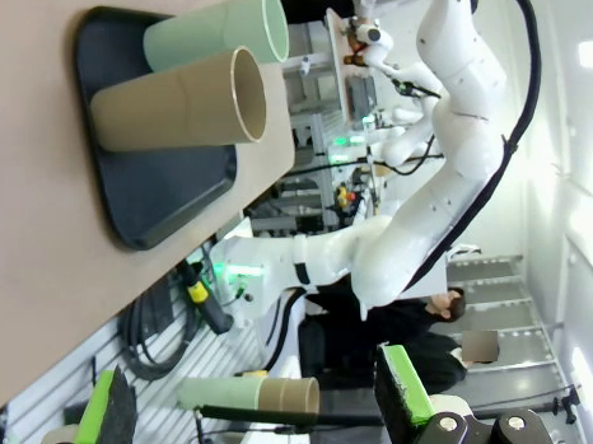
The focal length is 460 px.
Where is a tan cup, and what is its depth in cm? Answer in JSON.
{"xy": [205, 103], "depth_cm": 37.5}
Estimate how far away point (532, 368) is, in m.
3.158
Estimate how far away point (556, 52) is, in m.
3.212
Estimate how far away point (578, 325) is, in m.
2.912
